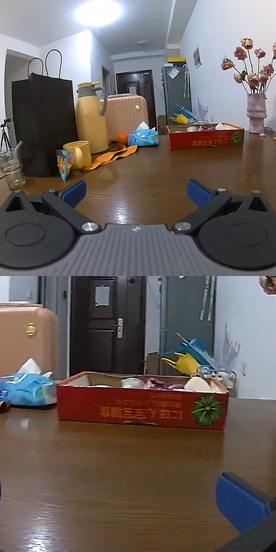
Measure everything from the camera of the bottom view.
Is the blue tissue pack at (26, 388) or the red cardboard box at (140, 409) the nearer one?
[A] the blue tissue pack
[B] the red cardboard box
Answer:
B
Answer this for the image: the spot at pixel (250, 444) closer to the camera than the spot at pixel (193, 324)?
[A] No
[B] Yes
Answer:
B
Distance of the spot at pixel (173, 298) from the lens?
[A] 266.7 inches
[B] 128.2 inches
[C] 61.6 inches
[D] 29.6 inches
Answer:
B
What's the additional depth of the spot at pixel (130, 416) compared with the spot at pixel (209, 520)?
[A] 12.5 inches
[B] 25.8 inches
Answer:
A
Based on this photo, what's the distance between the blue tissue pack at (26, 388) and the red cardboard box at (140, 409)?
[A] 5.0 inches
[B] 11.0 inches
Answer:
B
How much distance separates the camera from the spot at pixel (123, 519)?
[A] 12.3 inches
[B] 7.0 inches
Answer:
A
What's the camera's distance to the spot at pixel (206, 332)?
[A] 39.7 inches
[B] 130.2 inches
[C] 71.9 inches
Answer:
B
